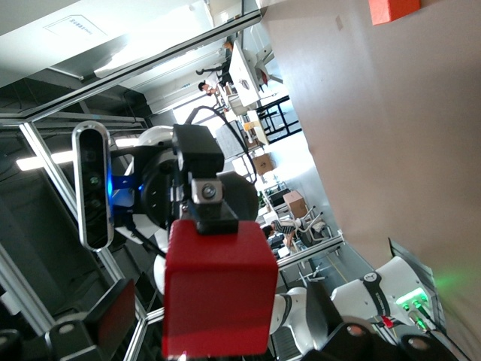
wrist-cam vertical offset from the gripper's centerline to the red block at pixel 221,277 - 13 mm up.
